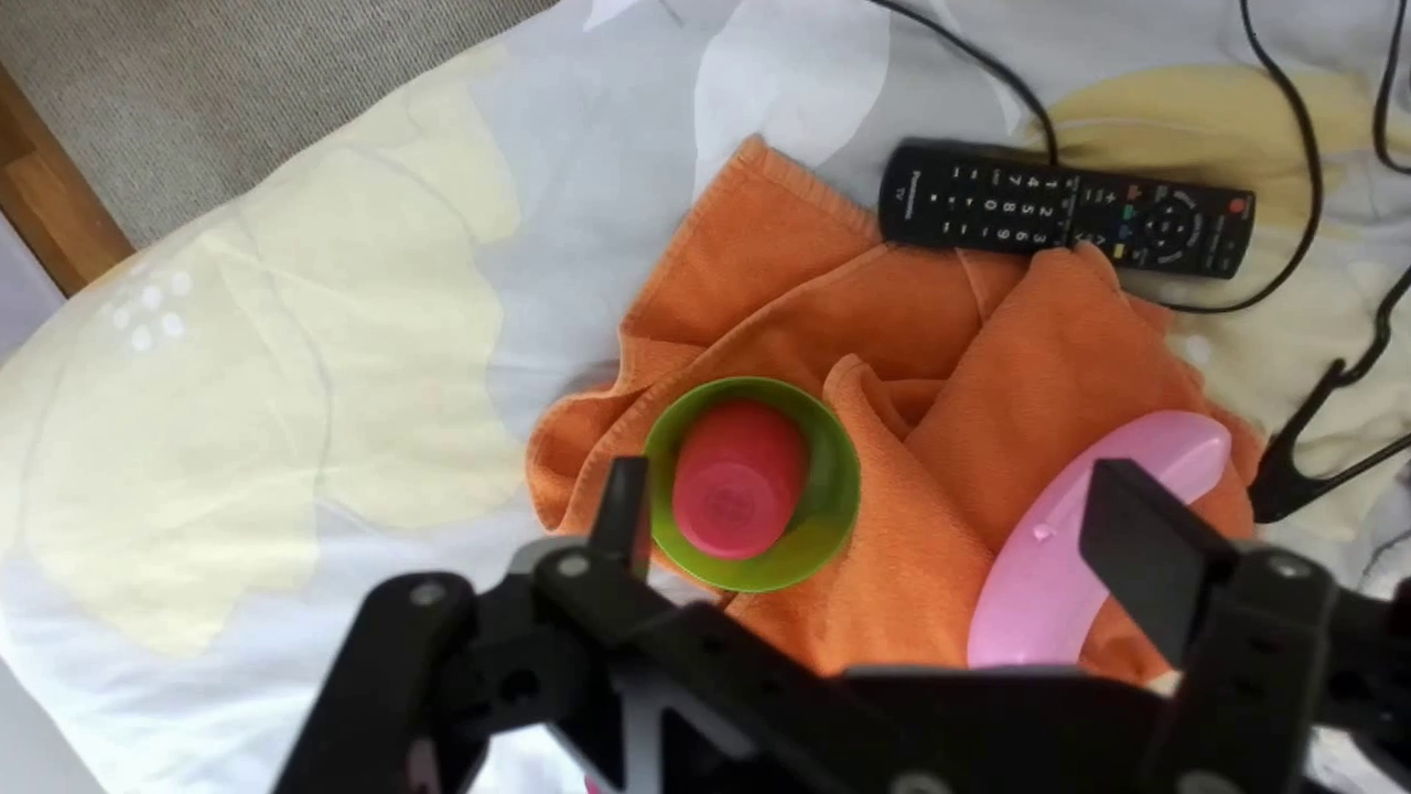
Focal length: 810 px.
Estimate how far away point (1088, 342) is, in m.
0.411
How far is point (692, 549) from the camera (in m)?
0.444
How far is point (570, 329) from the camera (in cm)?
45.6
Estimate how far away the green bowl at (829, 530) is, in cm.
44.5
